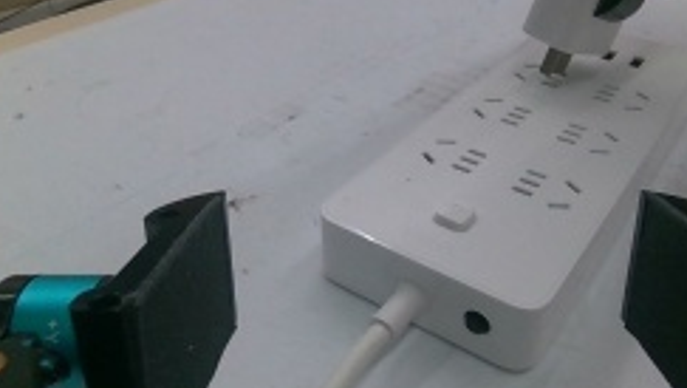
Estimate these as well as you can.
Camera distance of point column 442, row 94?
about 35.0 cm

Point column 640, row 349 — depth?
about 19.5 cm

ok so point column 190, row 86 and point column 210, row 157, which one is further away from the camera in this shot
point column 190, row 86

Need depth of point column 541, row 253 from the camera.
about 19.3 cm

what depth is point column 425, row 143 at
about 25.0 cm

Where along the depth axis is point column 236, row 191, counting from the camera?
about 28.1 cm

